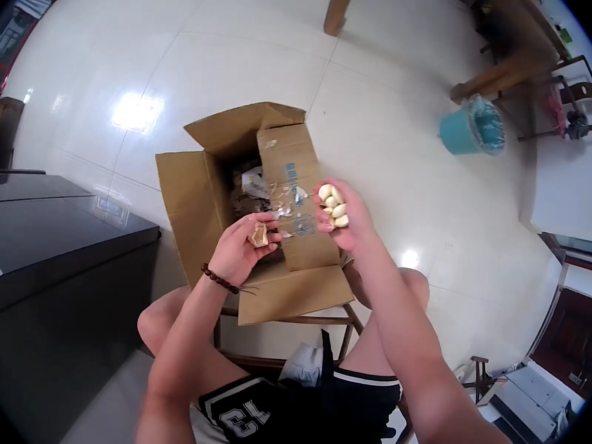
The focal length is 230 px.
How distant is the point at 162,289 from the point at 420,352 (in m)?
1.04

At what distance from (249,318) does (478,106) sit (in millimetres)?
1113

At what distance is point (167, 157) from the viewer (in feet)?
1.46

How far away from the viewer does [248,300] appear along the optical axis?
50.6 cm

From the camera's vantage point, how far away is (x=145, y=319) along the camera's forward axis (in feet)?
1.08

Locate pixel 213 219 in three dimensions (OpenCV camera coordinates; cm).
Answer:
(-20.5, -0.5, 54.2)

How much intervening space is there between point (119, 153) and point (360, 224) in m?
1.09

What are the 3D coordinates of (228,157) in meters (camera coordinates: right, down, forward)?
(-0.190, -0.182, 0.604)

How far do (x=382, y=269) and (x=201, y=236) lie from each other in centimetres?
39.9

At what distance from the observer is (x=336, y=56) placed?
0.79 m

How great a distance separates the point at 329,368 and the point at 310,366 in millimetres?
46

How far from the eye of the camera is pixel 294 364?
46.7 centimetres

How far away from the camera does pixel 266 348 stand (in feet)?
3.07

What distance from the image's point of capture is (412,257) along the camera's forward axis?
3.159 feet

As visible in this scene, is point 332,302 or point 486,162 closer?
point 332,302

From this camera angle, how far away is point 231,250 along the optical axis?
0.34 m

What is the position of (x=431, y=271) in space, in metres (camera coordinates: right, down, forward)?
(0.672, 0.249, 0.968)

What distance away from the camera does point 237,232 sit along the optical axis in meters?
0.35

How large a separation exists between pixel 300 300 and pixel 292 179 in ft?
0.93
